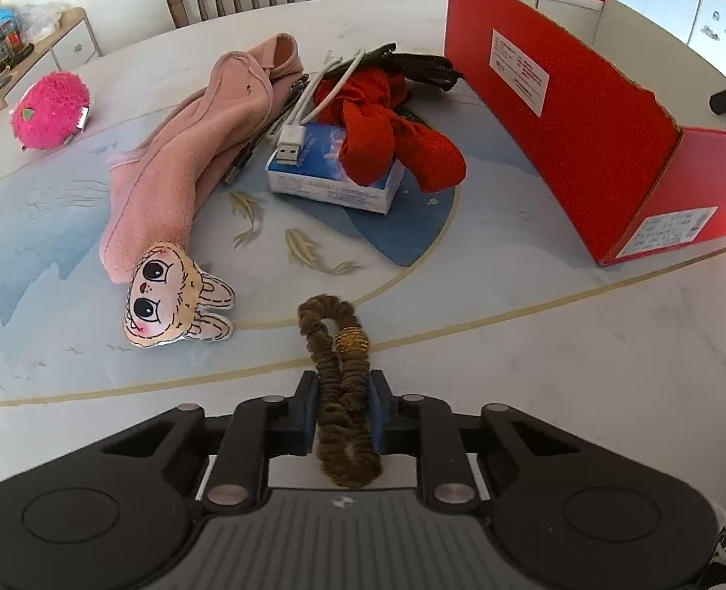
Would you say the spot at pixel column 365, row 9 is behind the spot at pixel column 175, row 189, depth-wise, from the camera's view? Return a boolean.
true

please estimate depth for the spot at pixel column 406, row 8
44.4 cm

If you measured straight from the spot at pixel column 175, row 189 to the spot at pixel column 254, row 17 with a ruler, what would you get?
44.2 cm

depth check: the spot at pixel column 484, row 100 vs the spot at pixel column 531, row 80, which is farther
the spot at pixel column 484, row 100

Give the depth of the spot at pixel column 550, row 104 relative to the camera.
21.2 cm

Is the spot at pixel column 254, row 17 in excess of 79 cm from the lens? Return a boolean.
false

